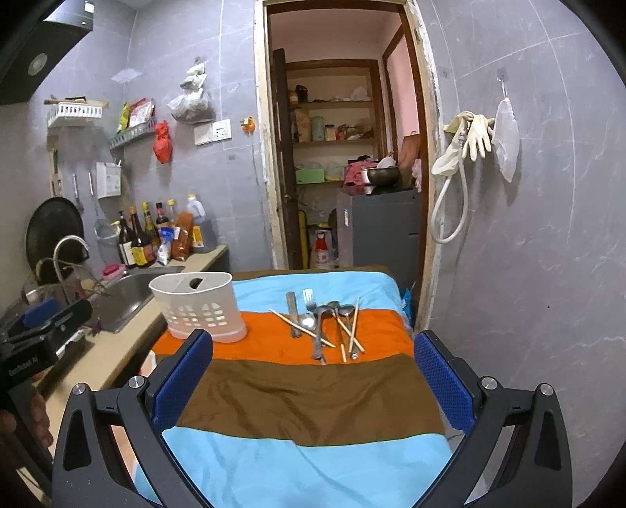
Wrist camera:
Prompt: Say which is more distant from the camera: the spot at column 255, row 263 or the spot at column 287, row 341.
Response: spot at column 255, row 263

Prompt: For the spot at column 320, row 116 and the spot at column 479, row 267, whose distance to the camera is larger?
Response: spot at column 320, row 116

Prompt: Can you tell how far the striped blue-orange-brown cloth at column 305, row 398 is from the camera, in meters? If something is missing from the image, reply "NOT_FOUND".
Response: 0.306

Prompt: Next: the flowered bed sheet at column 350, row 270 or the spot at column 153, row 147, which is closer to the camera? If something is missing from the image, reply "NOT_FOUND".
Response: NOT_FOUND

